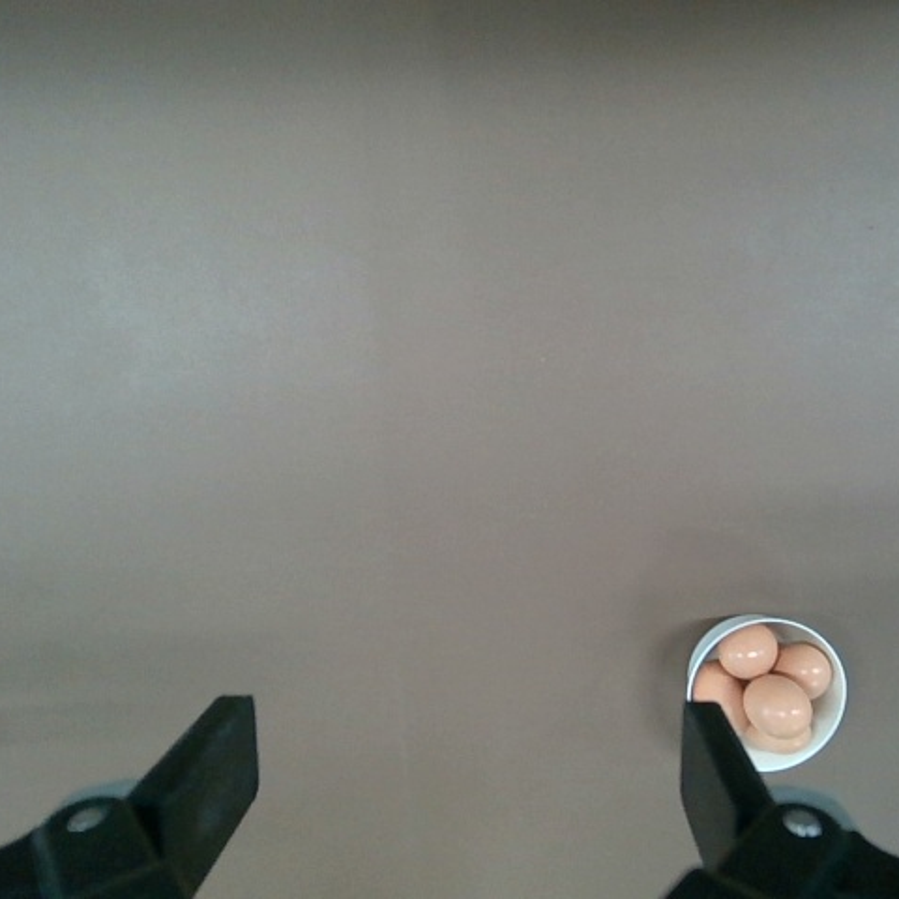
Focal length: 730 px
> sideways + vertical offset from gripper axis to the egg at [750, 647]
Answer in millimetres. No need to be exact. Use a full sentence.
Move the gripper 180 mm to the right and 124 mm down.
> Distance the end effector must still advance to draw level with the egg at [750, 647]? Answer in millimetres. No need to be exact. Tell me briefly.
Approx. 351 mm.
